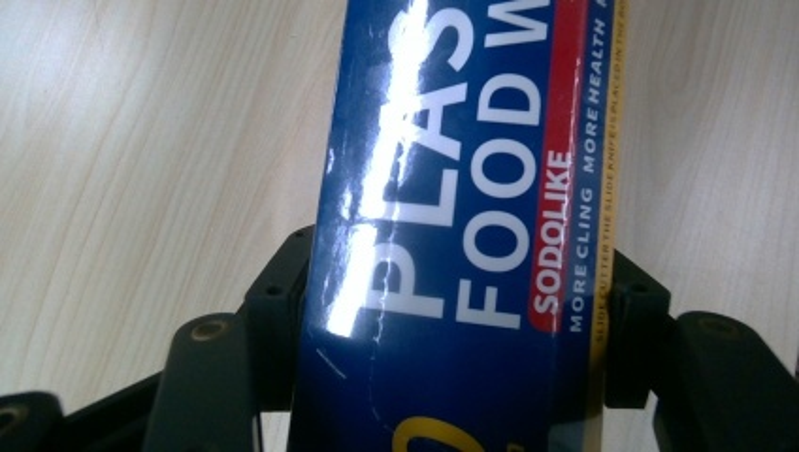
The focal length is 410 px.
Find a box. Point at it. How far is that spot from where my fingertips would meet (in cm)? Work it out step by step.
Where the fingertips would meet: at (434, 253), depth ≈ 11.4 cm
Box: at (456, 319), depth ≈ 6.5 cm
Forward = object depth − fingertip depth = 6.5 − 11.4 = -4.9 cm
Right of the fingertips ≈ -0.1 cm
Down from the fingertips ≈ 0.7 cm
Straight-line distance = √(forward² + right² + down²) = √((-4.9)² + (-0.1)² + 0.7²) = 5.0 cm
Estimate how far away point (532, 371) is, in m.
0.063
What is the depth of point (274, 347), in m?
0.076
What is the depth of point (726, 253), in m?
0.197
